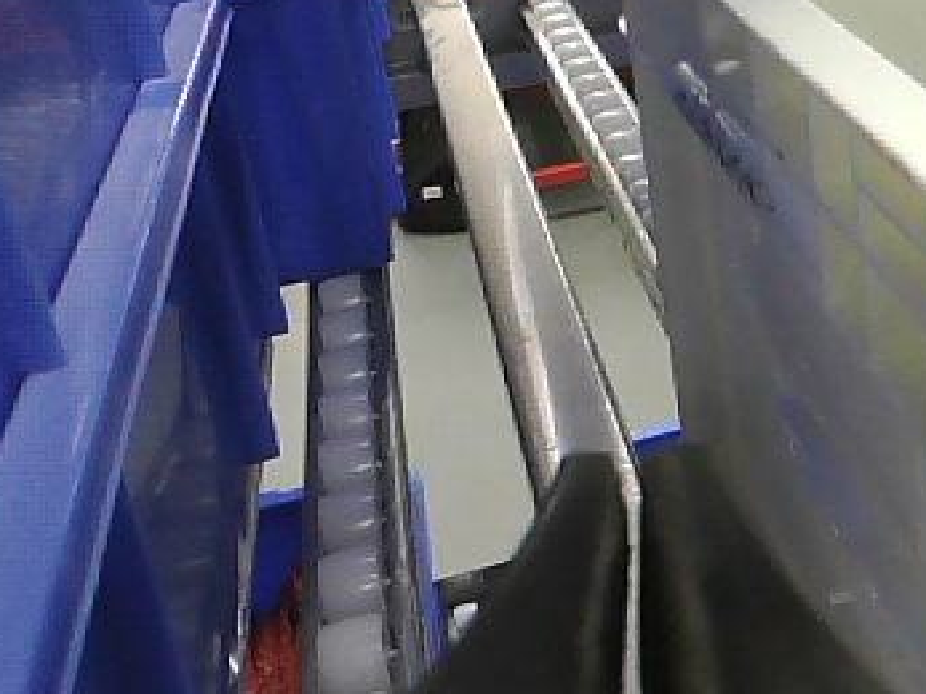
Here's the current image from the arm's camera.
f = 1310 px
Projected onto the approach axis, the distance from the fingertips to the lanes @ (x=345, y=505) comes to 32.4 centimetres.
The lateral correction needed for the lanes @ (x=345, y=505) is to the left.
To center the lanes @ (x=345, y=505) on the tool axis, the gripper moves 10.4 centimetres to the left and 21.5 centimetres down.
